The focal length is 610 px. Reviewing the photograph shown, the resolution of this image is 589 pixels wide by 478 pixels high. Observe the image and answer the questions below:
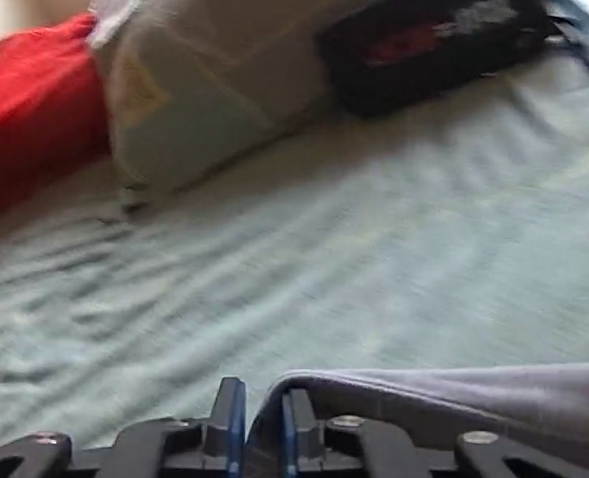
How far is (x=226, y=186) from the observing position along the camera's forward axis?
53.5 centimetres

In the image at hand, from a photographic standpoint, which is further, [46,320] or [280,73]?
[280,73]

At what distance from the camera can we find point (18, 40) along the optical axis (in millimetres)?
986

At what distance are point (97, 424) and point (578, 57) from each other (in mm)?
461

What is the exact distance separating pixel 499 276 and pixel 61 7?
2.48 metres

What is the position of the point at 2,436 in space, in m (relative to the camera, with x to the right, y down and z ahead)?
(-0.201, 0.136, 0.369)

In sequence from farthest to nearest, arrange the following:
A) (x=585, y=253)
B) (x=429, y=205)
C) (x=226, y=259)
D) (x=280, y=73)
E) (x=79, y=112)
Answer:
(x=79, y=112)
(x=280, y=73)
(x=226, y=259)
(x=429, y=205)
(x=585, y=253)

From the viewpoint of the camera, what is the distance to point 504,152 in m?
0.40

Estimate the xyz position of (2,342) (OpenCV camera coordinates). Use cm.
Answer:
(-25.0, 8.8, 47.5)

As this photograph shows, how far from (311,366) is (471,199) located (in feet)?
0.50

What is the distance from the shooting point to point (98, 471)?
8.6 cm

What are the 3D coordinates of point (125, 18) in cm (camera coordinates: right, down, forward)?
(-19.4, -25.7, 65.2)

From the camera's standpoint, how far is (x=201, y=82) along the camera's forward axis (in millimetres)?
560

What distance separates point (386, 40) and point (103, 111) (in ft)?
1.24

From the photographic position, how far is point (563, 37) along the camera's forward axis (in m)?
0.49

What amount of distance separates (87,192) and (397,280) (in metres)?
0.44

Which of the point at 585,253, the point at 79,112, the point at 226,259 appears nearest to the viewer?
the point at 585,253

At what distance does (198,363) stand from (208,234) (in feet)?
0.47

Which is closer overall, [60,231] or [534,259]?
[534,259]

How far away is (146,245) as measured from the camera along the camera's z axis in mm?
508

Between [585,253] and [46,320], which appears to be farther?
[46,320]

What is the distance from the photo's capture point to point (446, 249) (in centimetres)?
35.0

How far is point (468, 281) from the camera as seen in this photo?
32.1 cm
